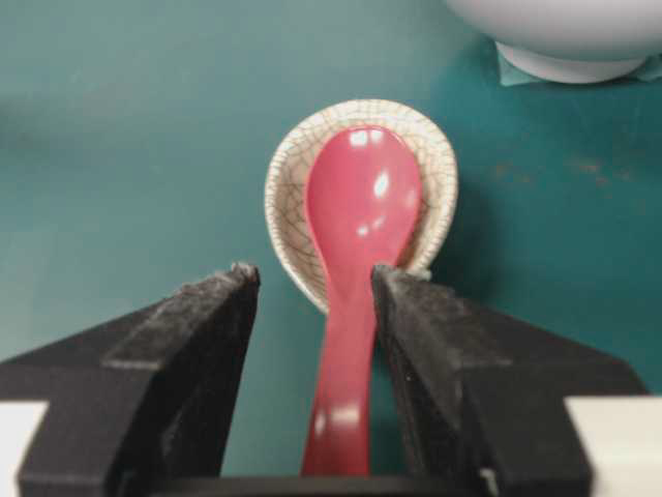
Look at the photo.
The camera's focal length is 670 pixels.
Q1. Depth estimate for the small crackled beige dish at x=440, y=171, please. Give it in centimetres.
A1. 21.9 cm

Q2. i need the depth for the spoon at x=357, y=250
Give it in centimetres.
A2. 21.1 cm

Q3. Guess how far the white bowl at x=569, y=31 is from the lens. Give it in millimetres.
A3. 214 mm

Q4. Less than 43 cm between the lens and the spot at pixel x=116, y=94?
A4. Yes

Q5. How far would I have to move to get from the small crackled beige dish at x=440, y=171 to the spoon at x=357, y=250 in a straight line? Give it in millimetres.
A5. 38 mm

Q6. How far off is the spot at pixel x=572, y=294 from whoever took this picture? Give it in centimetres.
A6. 21.5 cm

